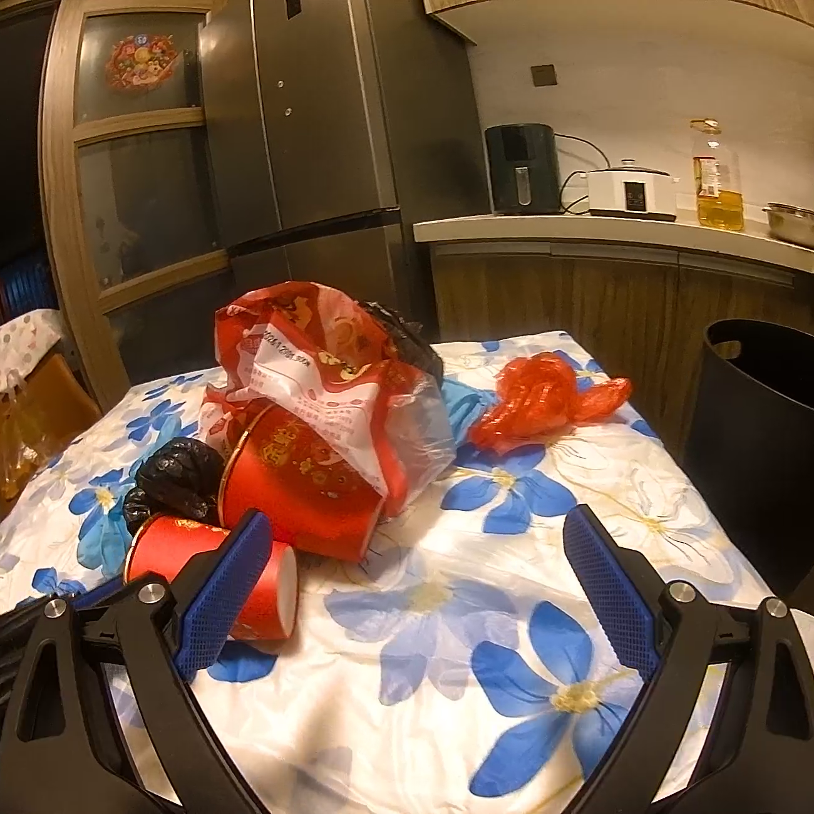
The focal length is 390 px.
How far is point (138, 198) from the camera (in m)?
0.901
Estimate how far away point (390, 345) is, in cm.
23.7
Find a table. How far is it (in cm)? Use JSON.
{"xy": [468, 627], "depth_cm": 17.0}
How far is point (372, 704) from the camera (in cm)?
14.1
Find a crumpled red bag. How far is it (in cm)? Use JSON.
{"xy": [543, 401], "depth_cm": 27.6}
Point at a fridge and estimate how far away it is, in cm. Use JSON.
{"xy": [324, 157], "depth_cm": 79.7}
